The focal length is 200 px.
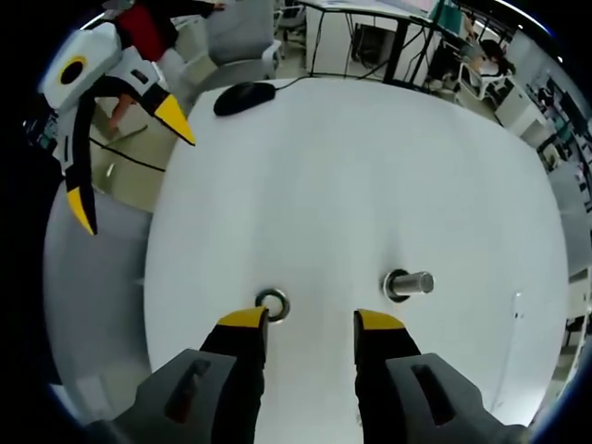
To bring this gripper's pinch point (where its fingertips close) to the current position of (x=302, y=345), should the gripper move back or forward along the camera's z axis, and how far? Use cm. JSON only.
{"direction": "forward", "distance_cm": 4.6}

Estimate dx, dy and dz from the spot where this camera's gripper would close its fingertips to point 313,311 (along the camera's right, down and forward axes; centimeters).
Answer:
(0.6, 2.3, 5.7)

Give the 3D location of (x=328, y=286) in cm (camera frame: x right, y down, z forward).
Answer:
(2.5, 6.0, 19.0)

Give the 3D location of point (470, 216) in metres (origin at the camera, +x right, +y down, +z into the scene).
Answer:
(0.244, -0.014, 0.211)

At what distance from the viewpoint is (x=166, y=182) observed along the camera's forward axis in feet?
0.773

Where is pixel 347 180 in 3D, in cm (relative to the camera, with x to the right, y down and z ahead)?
(5.2, -5.4, 22.7)

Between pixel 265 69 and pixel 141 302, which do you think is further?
pixel 265 69

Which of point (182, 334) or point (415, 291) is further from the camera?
point (182, 334)

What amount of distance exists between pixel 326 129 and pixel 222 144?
0.151m

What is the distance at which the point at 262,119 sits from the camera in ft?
0.867

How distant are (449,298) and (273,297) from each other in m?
0.207

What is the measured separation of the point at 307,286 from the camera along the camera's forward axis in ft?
0.626

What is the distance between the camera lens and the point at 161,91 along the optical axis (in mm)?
95

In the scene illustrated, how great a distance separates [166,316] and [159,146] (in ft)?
5.195

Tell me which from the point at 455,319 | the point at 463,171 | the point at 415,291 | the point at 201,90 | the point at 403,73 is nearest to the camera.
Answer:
the point at 415,291

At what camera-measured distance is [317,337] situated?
174mm

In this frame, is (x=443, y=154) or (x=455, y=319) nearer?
(x=455, y=319)

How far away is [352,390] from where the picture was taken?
0.152 metres

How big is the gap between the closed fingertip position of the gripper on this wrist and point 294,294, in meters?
0.064

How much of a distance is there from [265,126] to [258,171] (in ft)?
0.273

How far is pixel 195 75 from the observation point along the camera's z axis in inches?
32.17

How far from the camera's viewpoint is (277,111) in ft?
0.885

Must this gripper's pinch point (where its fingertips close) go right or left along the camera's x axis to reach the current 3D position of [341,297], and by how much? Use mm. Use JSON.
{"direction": "right", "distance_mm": 34}

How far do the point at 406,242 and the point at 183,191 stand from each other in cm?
29.0

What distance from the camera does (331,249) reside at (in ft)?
0.663

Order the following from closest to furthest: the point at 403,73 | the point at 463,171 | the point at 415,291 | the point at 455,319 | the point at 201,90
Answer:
the point at 415,291 → the point at 455,319 → the point at 463,171 → the point at 201,90 → the point at 403,73

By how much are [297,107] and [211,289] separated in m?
0.285
